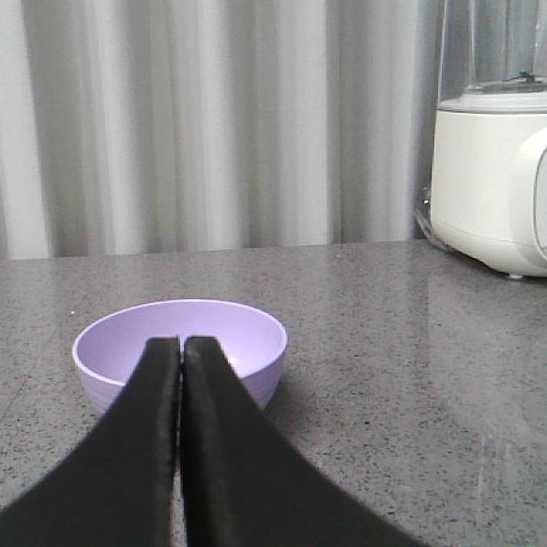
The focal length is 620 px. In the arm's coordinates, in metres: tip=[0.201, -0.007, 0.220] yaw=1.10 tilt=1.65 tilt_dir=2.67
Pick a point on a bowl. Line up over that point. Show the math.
Bowl: at (215, 322)
Going straight down, the gripper lands: below the image
Error right in the image ≈ 0.018 m
Error up in the image ≈ 0.300 m
Image right, in the arm's axes = (cos(yaw), sin(yaw)) = (cos(1.10), sin(1.10)) = (0.454, 0.891)
Image up, in the arm's axes = (-sin(yaw), cos(yaw)) = (-0.891, 0.454)
Move = error right × image right + error up × image up = 0.018 × (0.454, 0.891) + 0.300 × (-0.891, 0.454) = (-0.259, 0.152) m
Target = tip + move = (0.201, -0.007) + (-0.259, 0.152) = (-0.058, 0.145) m
Distance to move = √((-0.259)² + 0.152²) = 0.300 m
Lined up before the move (within 0.02 m)? 0.300 ≥ 0.02, so no
